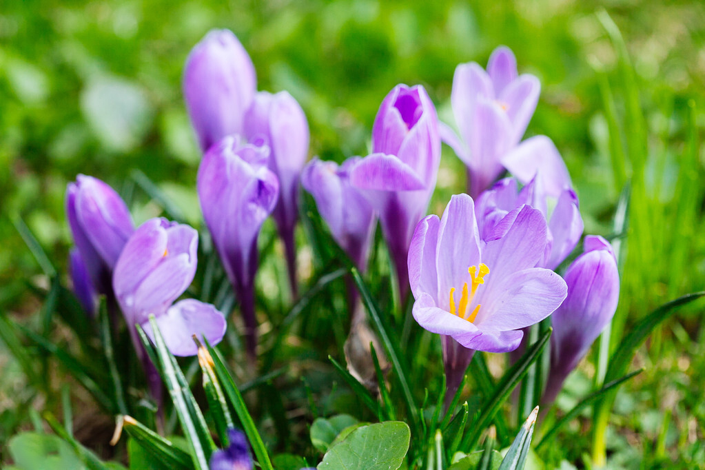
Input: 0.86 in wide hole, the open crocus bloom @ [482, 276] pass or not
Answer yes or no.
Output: no
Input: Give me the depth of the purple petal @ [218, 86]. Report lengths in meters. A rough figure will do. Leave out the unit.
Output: 0.37
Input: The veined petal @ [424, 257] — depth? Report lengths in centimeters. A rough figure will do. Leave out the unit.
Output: 29
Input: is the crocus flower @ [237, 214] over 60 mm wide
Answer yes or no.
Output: no
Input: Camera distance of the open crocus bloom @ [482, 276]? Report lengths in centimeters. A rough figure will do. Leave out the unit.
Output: 29
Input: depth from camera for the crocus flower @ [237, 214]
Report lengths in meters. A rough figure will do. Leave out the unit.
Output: 0.33
